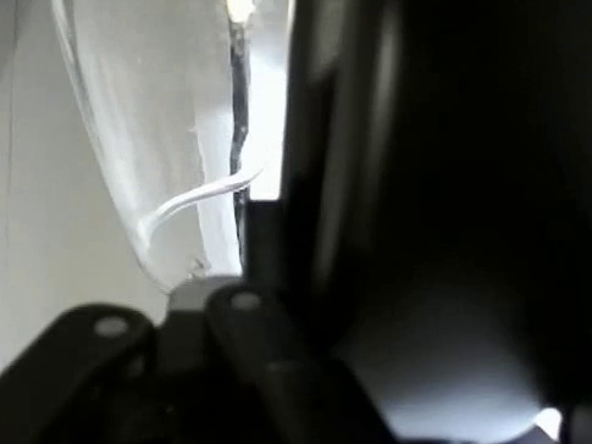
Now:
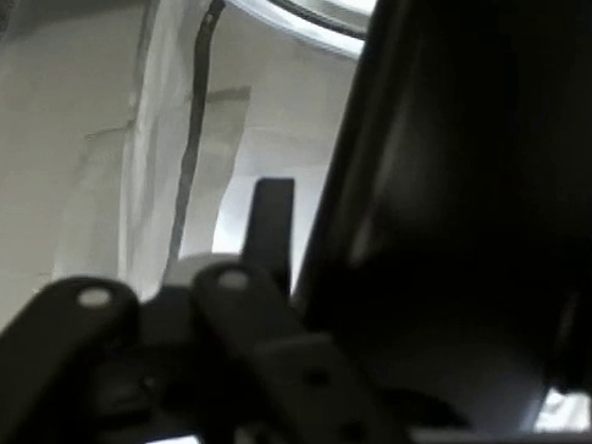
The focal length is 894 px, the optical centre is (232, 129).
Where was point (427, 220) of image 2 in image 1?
moved
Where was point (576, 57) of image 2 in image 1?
moved
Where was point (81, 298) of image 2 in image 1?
on the gripper
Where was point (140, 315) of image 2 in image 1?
on the gripper
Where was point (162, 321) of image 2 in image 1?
on the gripper
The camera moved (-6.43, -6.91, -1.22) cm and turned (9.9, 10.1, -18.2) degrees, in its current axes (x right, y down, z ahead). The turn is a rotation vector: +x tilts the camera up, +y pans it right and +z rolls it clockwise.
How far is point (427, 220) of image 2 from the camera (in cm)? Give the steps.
Match in image 1: it moved, so can't triangulate
Depth by eye: about 12.7 cm
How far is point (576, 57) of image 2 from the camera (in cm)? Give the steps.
Match in image 1: it moved, so can't triangulate
Depth by eye: about 12.6 cm
